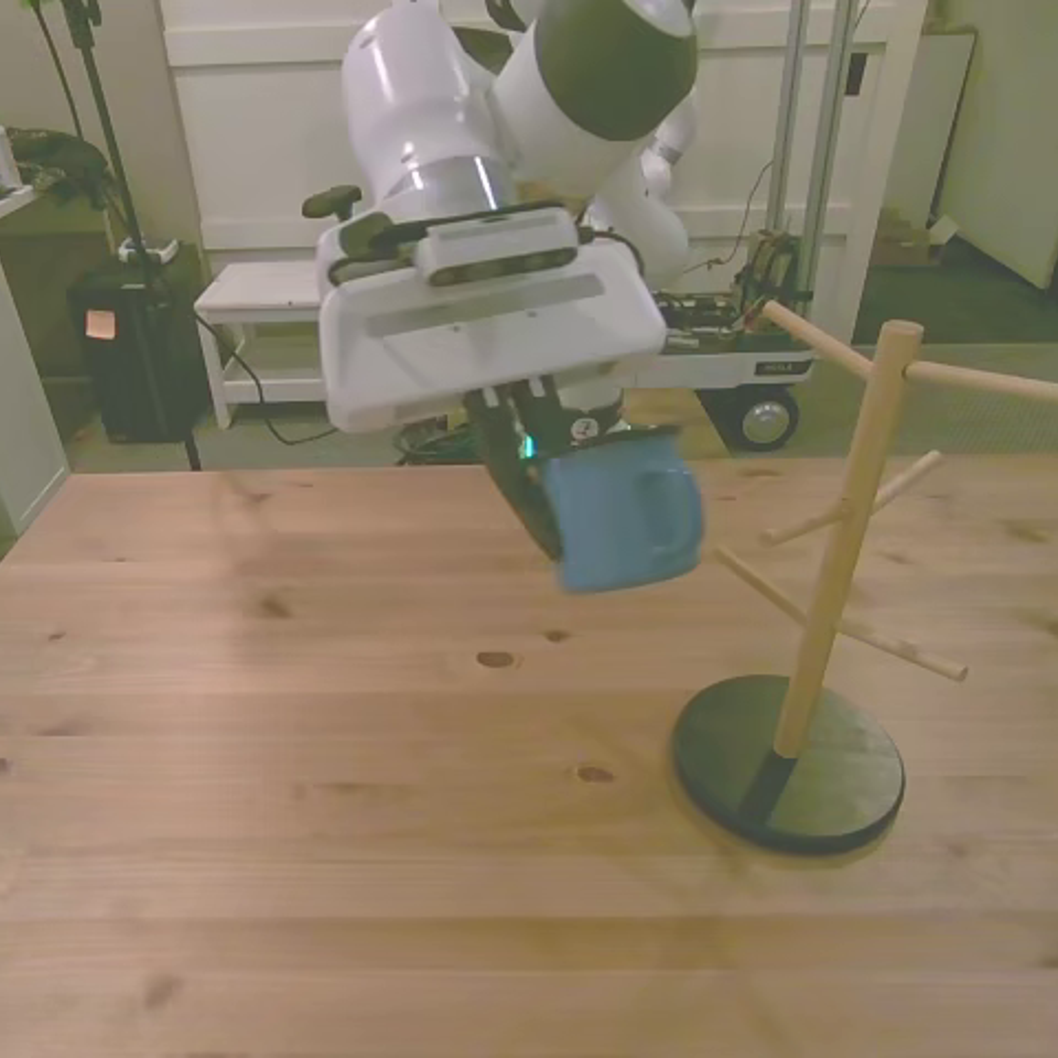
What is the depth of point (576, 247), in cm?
51.1
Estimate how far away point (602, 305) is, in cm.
50.2
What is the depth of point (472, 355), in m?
0.48
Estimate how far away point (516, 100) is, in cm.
52.3
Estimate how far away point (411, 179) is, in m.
0.49
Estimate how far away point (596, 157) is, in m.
0.53
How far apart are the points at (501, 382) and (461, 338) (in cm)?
3.3
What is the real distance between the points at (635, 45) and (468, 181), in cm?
11.5
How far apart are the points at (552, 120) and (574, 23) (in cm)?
5.2
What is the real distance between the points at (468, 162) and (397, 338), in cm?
10.9
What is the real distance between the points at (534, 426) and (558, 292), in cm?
8.5
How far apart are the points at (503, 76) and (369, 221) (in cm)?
14.4
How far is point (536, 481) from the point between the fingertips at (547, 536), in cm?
3.1
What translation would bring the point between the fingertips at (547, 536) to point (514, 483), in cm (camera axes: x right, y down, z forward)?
-1.9, -2.9, -0.5
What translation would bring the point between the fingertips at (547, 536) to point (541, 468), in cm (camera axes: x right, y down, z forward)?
-0.4, -3.7, -0.1
